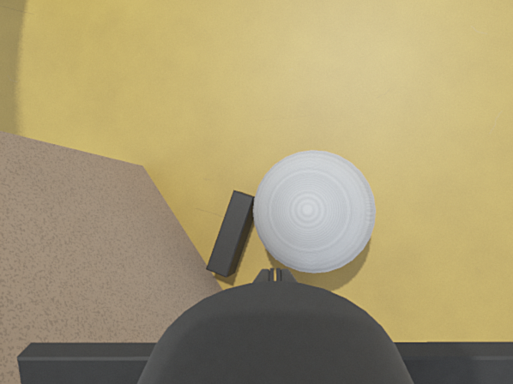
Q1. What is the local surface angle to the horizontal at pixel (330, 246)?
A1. 37°.

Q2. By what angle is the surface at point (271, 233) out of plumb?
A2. 47°.

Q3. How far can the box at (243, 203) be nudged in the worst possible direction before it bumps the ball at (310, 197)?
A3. 0.7 centimeters.

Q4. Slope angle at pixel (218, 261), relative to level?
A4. 0°.

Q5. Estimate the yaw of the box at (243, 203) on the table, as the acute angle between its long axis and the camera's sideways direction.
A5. 70°.

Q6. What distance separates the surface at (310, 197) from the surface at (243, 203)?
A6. 6.4 centimeters.

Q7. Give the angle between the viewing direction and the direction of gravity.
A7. 13°.

